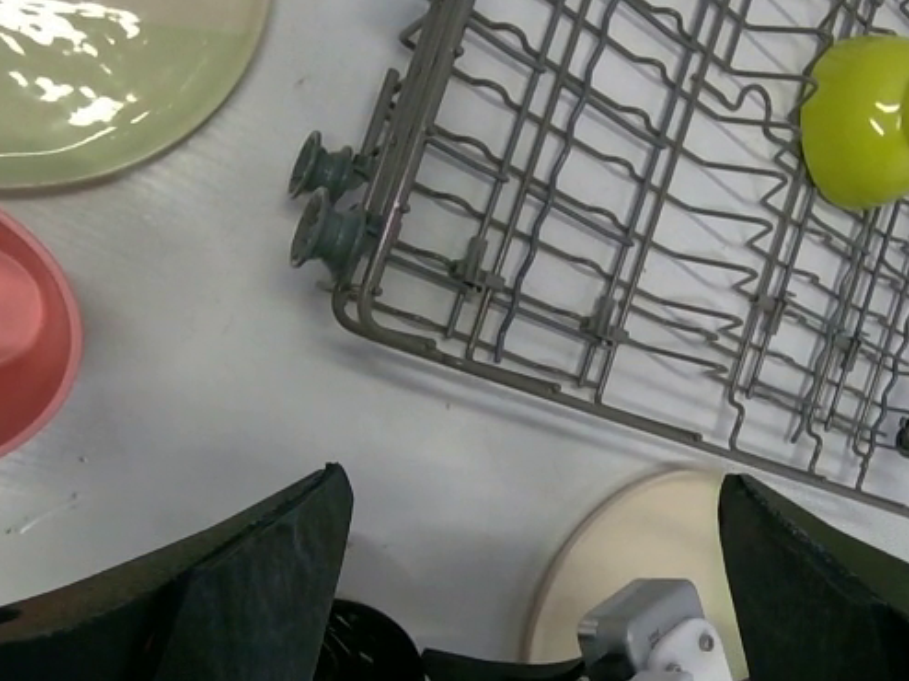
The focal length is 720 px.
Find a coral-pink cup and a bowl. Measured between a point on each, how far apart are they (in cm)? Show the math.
Coral-pink cup: pixel (24, 306), depth ≈ 27.1 cm
Bowl: pixel (884, 109), depth ≈ 42.8 cm
Difference across the image ≈ 42.1 cm
Depth difference = 42.8 - 27.1 = 15.7 cm
Straight-line distance = sqrt(difference across the image^2 + depth difference^2) = sqrt(42.1^2 + 15.7^2) = 44.9 cm
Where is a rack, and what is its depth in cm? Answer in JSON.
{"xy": [576, 218], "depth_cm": 38.4}
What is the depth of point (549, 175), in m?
0.379
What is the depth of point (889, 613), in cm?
7.7
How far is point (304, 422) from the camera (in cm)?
33.5
